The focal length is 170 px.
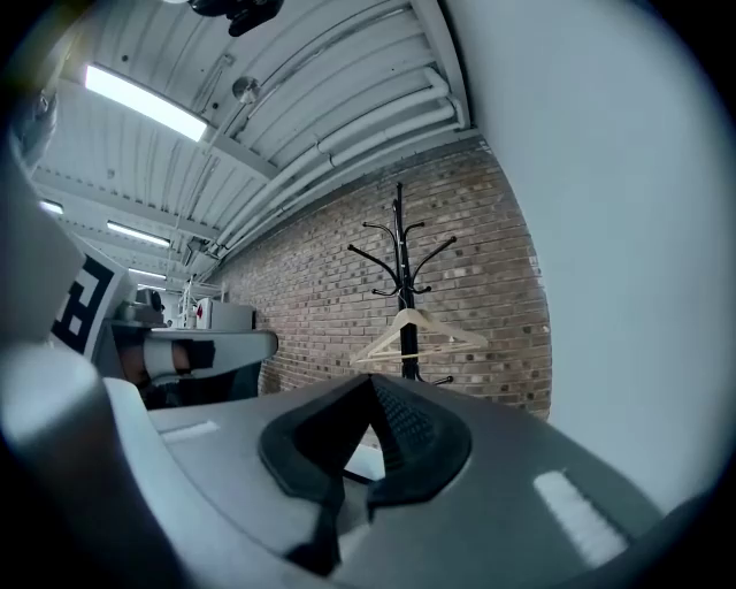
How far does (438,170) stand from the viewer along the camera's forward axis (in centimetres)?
102.5

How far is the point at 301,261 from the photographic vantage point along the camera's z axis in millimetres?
1552

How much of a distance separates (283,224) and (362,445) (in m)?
2.271

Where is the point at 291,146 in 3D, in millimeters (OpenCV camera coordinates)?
(-755, -1380, 1281)

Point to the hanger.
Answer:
(415, 335)

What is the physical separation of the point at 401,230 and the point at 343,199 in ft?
3.454

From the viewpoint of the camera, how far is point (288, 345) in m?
1.482

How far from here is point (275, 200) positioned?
1.519 m

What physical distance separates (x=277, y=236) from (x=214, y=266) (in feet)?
7.727

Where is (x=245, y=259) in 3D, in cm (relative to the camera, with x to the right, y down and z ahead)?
(-191.2, -49.8, 229.4)

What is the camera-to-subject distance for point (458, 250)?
905mm

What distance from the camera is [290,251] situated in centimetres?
167.6

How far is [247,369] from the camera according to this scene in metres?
1.193

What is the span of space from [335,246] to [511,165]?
4.304 ft

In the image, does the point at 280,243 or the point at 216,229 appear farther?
the point at 216,229

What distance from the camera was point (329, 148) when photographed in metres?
1.037

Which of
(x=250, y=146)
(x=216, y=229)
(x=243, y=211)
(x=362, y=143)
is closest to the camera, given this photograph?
(x=362, y=143)
